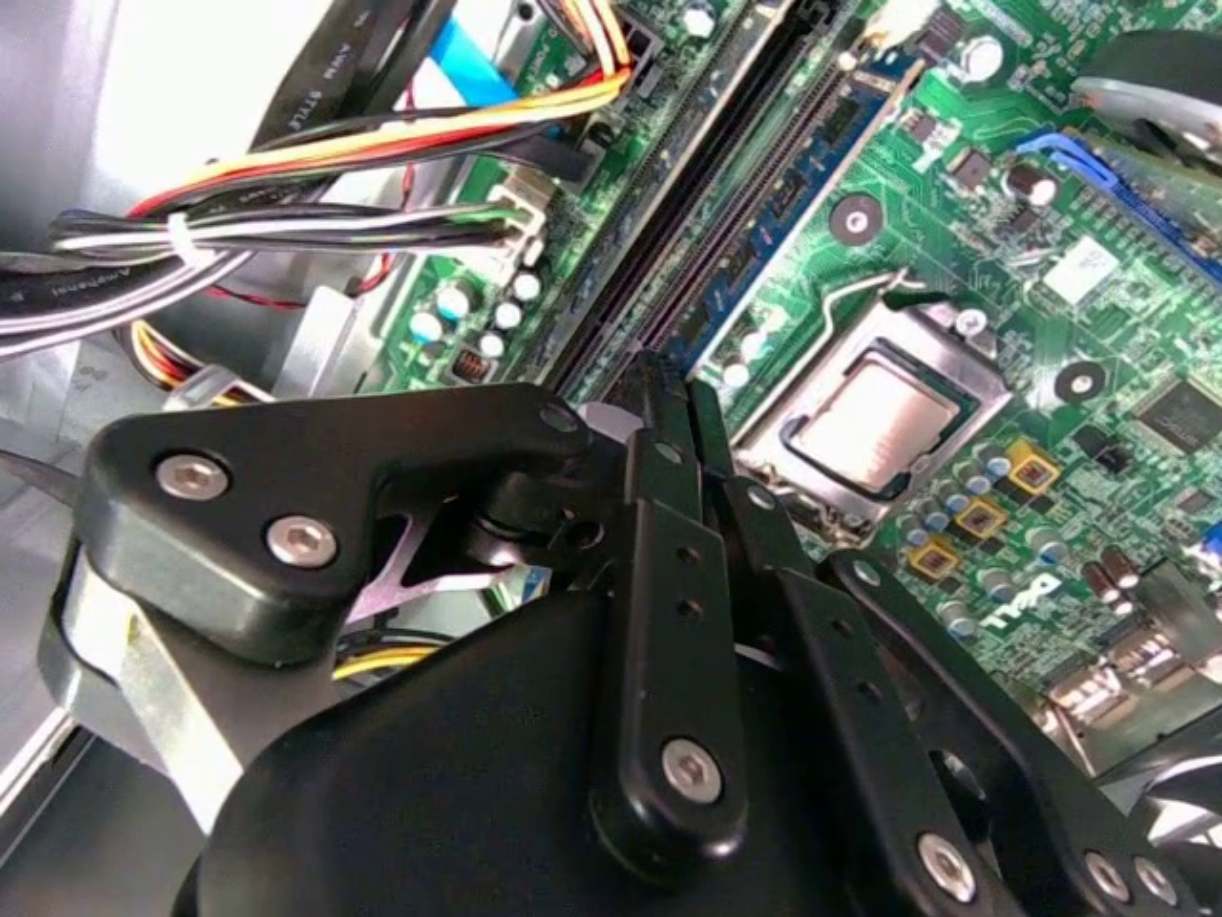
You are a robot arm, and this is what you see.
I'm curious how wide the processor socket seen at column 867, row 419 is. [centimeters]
5.7
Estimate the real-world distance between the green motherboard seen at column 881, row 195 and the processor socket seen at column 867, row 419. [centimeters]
5.5
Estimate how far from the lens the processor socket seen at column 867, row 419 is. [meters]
0.194
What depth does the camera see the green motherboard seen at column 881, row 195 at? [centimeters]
16.9
